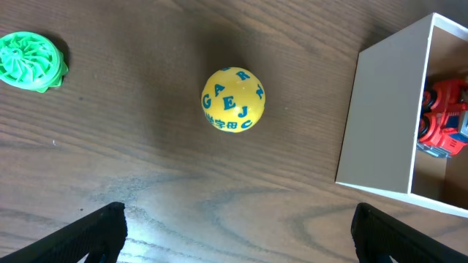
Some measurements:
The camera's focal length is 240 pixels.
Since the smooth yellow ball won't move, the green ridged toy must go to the right in the image to meet it.
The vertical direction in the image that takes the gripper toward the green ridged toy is up.
